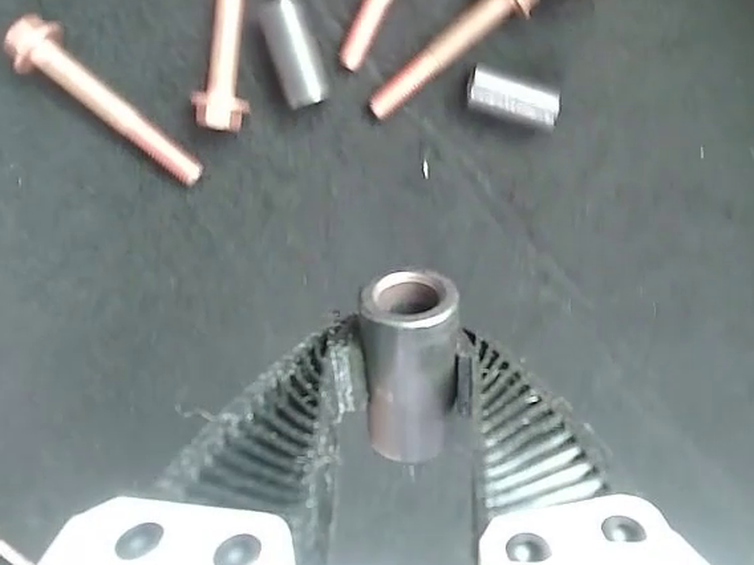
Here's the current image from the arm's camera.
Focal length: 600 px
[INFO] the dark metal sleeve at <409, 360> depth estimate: 114 mm.
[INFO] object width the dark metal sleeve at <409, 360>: 18 mm.
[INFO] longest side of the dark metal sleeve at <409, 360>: 40 mm.
